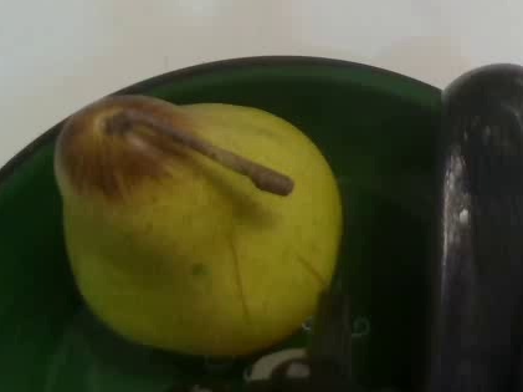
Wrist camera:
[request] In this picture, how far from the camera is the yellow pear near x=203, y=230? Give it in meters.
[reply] 0.181
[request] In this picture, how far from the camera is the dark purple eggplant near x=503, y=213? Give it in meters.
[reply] 0.202
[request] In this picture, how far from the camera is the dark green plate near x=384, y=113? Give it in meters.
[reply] 0.251
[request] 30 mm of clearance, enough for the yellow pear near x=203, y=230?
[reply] No.
